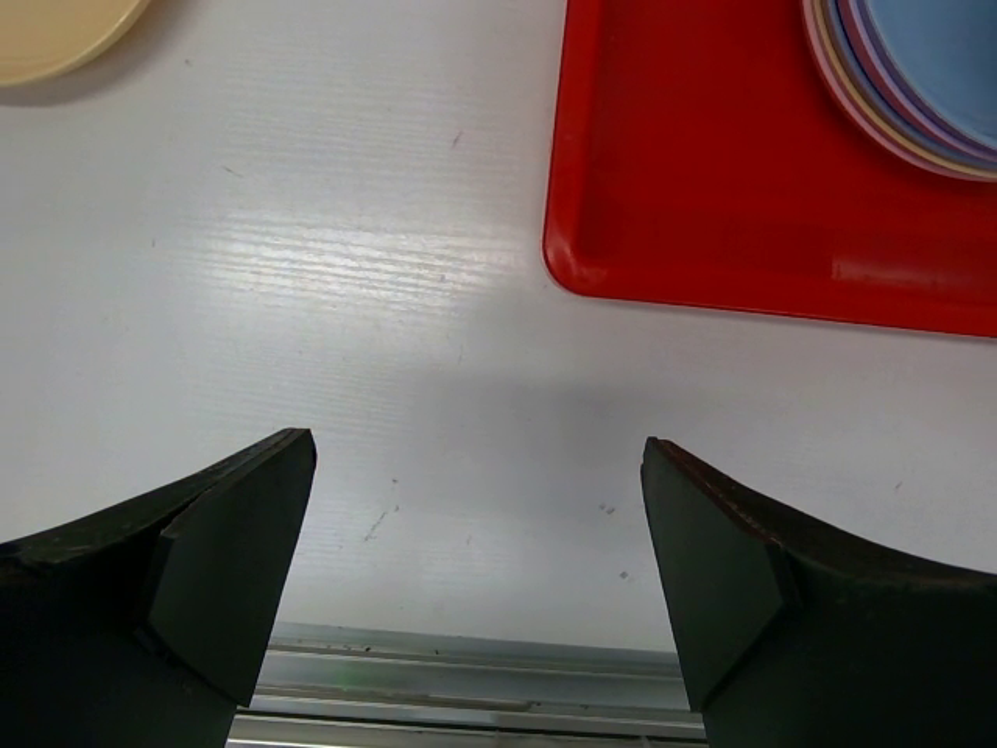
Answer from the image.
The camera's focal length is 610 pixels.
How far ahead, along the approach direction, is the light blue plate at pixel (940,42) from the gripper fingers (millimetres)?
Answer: 206 mm.
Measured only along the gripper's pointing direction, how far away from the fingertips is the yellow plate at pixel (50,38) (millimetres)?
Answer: 232 mm in the pointing direction.
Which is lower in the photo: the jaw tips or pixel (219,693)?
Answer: Pixel (219,693) is lower in the photo.
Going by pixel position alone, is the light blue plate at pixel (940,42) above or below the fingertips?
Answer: In the picture, the light blue plate at pixel (940,42) is above the fingertips.
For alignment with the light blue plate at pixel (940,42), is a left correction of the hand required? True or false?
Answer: False.
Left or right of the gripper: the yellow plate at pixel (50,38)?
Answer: Left for the yellow plate at pixel (50,38).
